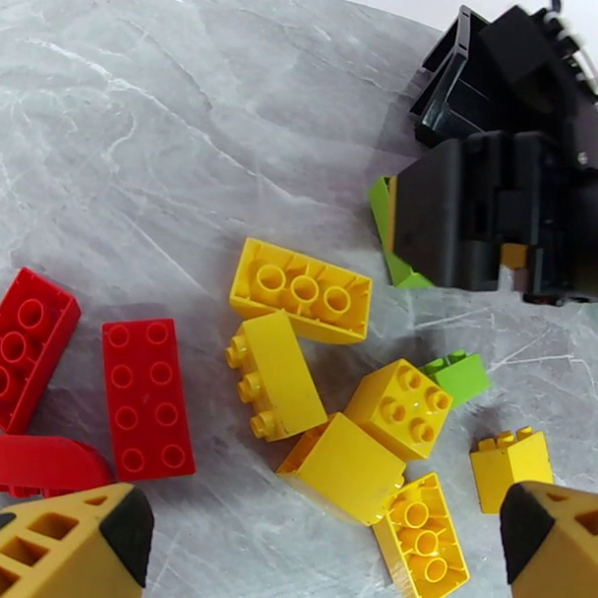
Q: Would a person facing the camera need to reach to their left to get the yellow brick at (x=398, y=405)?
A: yes
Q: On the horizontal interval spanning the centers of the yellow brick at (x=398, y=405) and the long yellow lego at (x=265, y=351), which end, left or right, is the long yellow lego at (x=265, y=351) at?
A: left
